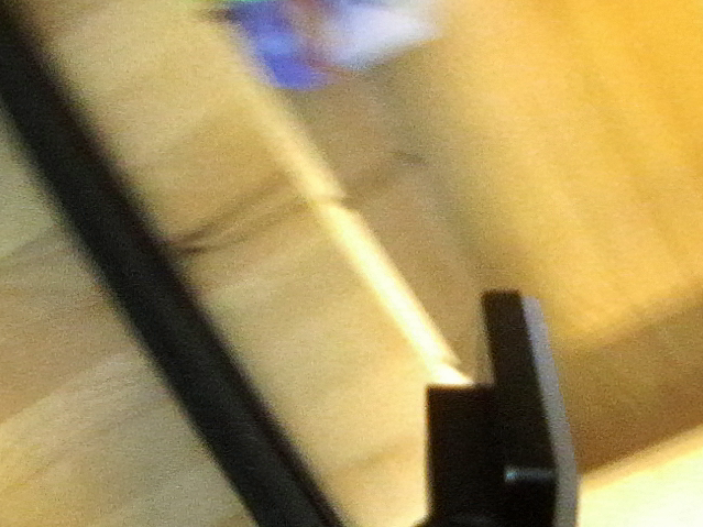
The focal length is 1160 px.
how much farther the surface at (x=114, y=419) is than the surface at (x=662, y=81)	11.3 cm
distance between the surface at (x=679, y=350) and the surface at (x=114, y=419)	22.8 cm
farther object (the surface at (x=61, y=111) | the surface at (x=318, y=118))	the surface at (x=61, y=111)
